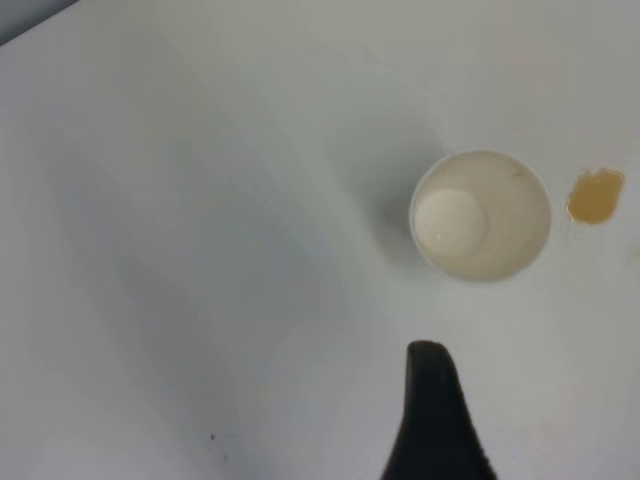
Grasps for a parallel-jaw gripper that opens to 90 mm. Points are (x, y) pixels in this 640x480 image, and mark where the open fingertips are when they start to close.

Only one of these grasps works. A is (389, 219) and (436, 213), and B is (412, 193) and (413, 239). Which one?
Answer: A

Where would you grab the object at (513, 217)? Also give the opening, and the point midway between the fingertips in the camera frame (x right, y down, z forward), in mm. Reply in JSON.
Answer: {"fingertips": [[486, 199], [523, 138]], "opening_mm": 54, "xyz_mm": [135, -60, 468]}

